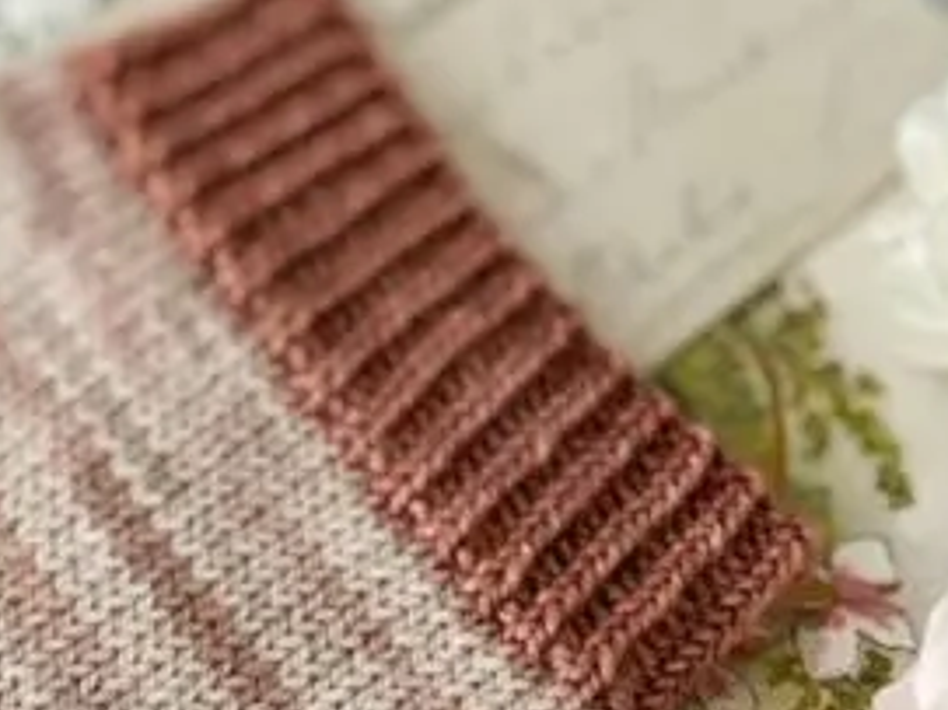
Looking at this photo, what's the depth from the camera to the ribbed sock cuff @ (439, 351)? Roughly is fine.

522 mm.

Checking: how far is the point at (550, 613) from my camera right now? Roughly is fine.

504 mm.

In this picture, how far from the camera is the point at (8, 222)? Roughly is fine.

534 mm.

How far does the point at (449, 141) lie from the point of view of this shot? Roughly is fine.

548 mm.

